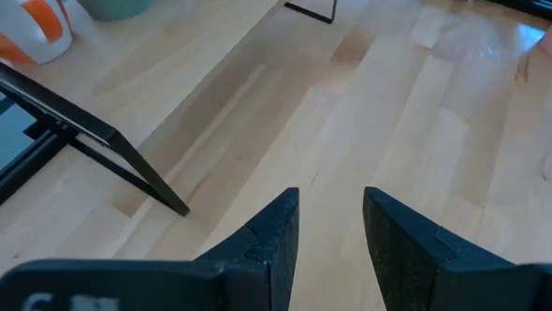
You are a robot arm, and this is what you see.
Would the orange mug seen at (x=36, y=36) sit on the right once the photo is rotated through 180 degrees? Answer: Yes.
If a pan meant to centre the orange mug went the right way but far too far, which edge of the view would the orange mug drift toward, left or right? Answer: Right.
